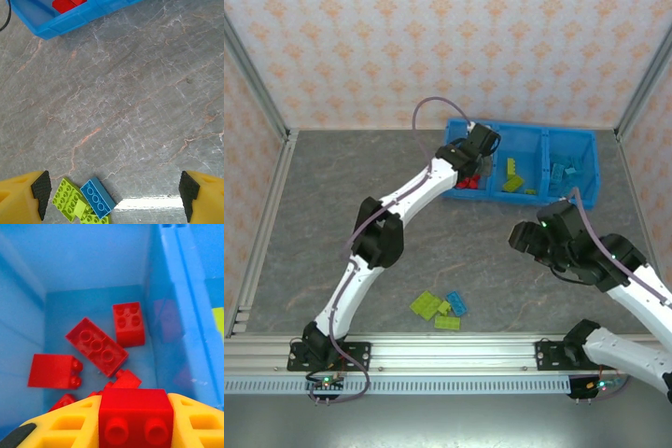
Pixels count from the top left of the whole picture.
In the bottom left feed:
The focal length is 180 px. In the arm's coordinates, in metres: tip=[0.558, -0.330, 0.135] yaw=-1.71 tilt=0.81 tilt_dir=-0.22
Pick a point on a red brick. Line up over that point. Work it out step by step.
Red brick: at (135, 403)
Spot straight below the gripper: (134, 404)
Gap right in the image ~ -0.002 m
Gap up in the image ~ 0.000 m
Image right, in the arm's axes = (cos(yaw), sin(yaw)) = (cos(-1.71), sin(-1.71)) = (-0.139, -0.990)
Image up, in the arm's axes = (-sin(yaw), cos(yaw)) = (0.990, -0.139)
Move = gap right * image right + gap up * image up = -0.002 * (-0.139, -0.990) + 0.000 * (0.990, -0.139) = (0.000, 0.002) m
Goal = tip + move = (0.558, -0.330) + (0.000, 0.002) = (0.558, -0.328) m
Distance to move = sqrt(0.000**2 + 0.002**2) = 0.002 m
Lined up already (within 0.02 m)? 0.002 < 0.02, so yes
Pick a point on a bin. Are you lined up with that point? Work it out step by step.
Bin: at (182, 294)
Spot straight below the gripper: (134, 404)
Gap right in the image ~ 0.029 m
Gap up in the image ~ 0.065 m
Image right, in the arm's axes = (cos(yaw), sin(yaw)) = (cos(-1.71), sin(-1.71)) = (-0.139, -0.990)
Image up, in the arm's axes = (-sin(yaw), cos(yaw)) = (0.990, -0.139)
Move = gap right * image right + gap up * image up = 0.029 * (-0.139, -0.990) + 0.065 * (0.990, -0.139) = (0.060, -0.038) m
Goal = tip + move = (0.558, -0.330) + (0.060, -0.038) = (0.618, -0.368) m
Distance to move = sqrt(0.060**2 + (-0.038)**2) = 0.071 m
Lined up (within 0.02 m)? 0.071 >= 0.02, so no
